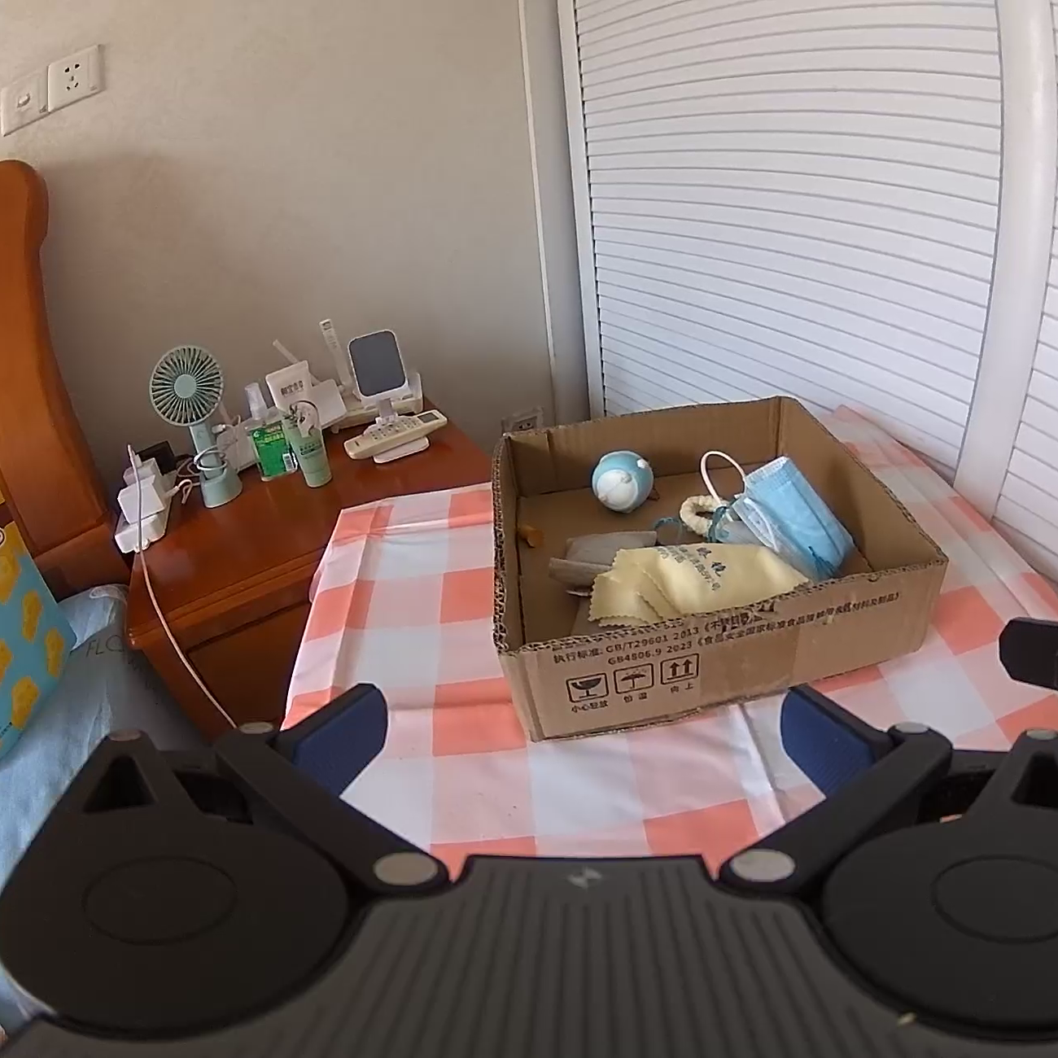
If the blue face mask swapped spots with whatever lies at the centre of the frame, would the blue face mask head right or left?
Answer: left
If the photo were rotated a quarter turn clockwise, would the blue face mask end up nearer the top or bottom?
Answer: bottom
